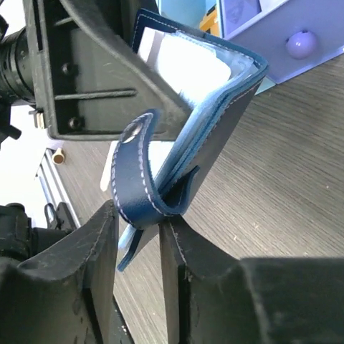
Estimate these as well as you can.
Question: What distance separates point (166, 132) from the camera?
(A) 8.1 inches (B) 5.7 inches
Answer: (B)

Question: dist the navy strap at pixel (136, 180) to point (148, 321)?
(A) 5.1 inches (B) 10.8 inches
Answer: (B)

Question: The navy strap at pixel (136, 180) is how far from the camera?
(A) 1.3 inches (B) 8.0 inches (C) 4.3 inches (D) 2.3 inches
Answer: (C)

Question: How far from the camera would you say point (148, 321) is?
(A) 13.1 inches (B) 44.2 inches (C) 24.0 inches (D) 81.2 inches
Answer: (A)

Question: Which one is deeper in the image, point (262, 131) or point (87, 155)?
(A) point (262, 131) (B) point (87, 155)
Answer: (B)

Question: Where along the depth axis is point (107, 136), counting from the camera?
(A) 13.1 inches (B) 6.3 inches
Answer: (B)

Question: Point (87, 155) to point (107, 136), how far?
(A) 15.6 inches (B) 33.9 inches
Answer: (A)

